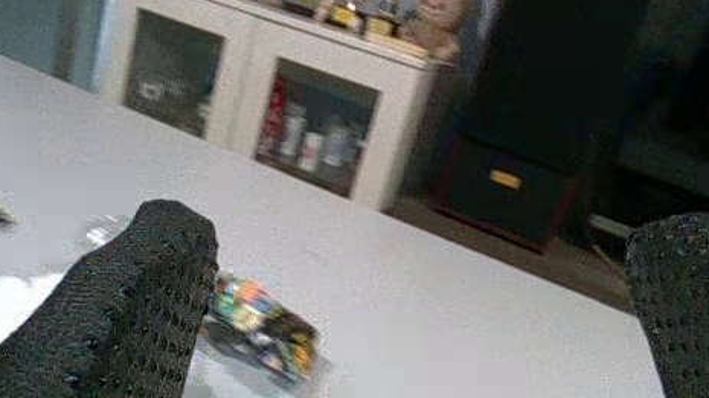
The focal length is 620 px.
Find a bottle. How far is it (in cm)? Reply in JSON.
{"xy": [296, 113], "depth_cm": 132.1}
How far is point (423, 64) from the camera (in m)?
1.138
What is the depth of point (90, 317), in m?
0.063
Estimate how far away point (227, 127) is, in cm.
129.5
